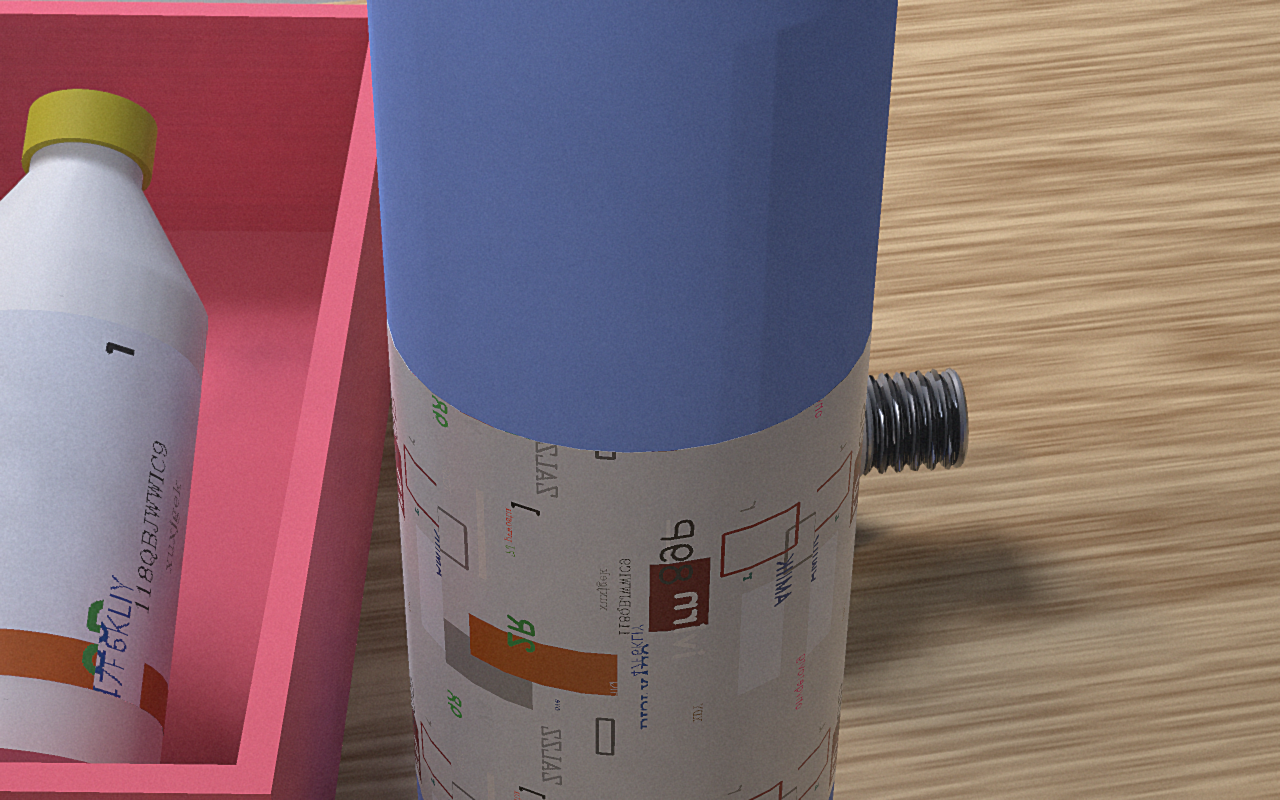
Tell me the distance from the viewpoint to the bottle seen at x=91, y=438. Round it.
Judging by eye, the bottle seen at x=91, y=438 is 53 cm from the camera.
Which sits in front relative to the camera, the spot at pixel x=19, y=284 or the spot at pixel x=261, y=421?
Of the two, the spot at pixel x=19, y=284 and the spot at pixel x=261, y=421, the one nearest the camera is the spot at pixel x=19, y=284.
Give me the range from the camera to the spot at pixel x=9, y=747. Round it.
Measured from the camera, the spot at pixel x=9, y=747 is 50 cm away.
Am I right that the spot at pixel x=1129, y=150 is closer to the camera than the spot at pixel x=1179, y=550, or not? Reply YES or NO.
NO
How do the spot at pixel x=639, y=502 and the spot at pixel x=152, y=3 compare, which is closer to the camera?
When the spot at pixel x=639, y=502 and the spot at pixel x=152, y=3 are compared by distance to the camera, the closer is the spot at pixel x=639, y=502.
